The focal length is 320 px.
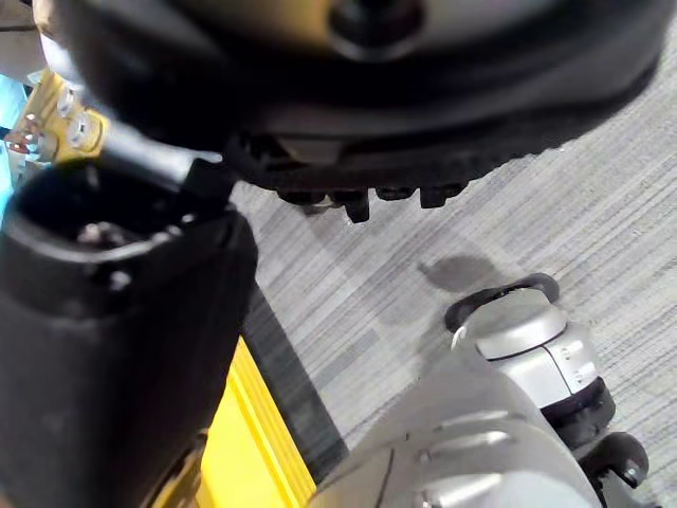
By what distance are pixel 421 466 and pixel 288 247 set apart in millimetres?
678

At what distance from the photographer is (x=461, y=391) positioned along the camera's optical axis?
6.85 inches

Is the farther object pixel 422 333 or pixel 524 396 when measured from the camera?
pixel 422 333

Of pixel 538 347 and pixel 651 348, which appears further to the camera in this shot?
pixel 651 348

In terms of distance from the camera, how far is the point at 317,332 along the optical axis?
73.2 centimetres

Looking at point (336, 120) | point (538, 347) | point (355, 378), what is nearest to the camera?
point (336, 120)

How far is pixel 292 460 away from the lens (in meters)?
0.520

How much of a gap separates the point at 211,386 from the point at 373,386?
0.660 metres

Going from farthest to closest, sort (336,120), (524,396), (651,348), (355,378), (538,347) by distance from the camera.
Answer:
(355,378) > (651,348) > (538,347) > (524,396) > (336,120)

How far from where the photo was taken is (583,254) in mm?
521

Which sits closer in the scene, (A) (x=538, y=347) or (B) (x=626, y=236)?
(A) (x=538, y=347)

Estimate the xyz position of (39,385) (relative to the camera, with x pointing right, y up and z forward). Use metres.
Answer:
(-0.039, -0.016, 0.040)

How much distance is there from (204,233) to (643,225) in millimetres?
653

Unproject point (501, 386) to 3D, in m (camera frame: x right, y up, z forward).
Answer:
(0.087, -0.071, 0.180)

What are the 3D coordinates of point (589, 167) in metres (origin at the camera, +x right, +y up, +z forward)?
(0.396, 0.151, 0.518)

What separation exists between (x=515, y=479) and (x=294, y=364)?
70.1 cm

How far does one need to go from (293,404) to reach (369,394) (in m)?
0.202

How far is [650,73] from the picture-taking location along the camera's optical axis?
0.310ft

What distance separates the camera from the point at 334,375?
28.13 inches

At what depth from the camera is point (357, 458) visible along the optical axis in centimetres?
15.2

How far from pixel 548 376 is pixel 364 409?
50.8 cm

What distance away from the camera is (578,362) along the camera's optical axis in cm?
24.7

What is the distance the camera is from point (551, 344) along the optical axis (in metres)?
0.250
